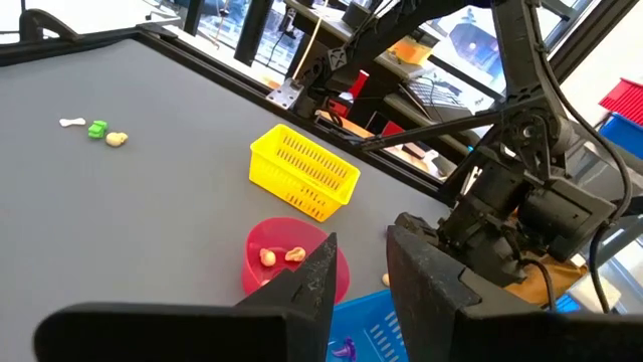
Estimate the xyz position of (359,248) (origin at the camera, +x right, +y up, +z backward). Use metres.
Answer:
(0.050, -0.093, -0.470)

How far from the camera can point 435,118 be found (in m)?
1.00

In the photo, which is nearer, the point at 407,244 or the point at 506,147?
the point at 407,244

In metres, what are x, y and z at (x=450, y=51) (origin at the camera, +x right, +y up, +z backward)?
(1.336, 1.402, -3.422)

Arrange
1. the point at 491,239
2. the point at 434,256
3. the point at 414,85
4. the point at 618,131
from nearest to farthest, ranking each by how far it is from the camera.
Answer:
the point at 434,256, the point at 491,239, the point at 414,85, the point at 618,131

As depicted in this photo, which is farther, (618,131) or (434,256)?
(618,131)

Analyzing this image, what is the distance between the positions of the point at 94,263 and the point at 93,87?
309 mm

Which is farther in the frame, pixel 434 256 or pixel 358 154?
pixel 358 154

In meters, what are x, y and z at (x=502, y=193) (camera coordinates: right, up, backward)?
(0.204, -0.011, -0.369)

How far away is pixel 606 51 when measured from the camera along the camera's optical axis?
2.66m

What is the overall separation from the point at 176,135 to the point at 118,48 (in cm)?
25.7

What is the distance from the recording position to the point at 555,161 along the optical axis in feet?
1.20

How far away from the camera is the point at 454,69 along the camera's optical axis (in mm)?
3470

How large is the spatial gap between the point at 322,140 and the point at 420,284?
0.62 m

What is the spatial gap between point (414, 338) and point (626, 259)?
2777 millimetres

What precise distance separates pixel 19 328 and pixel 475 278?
0.31 m

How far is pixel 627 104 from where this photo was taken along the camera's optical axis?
2233 mm

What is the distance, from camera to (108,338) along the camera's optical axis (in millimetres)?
36

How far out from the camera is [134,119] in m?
0.46

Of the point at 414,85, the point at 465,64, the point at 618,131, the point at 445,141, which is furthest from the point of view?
the point at 465,64

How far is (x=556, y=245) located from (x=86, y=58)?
0.70 metres

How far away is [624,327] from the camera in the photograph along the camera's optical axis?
1.33 inches

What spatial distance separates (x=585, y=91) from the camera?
2.76 meters
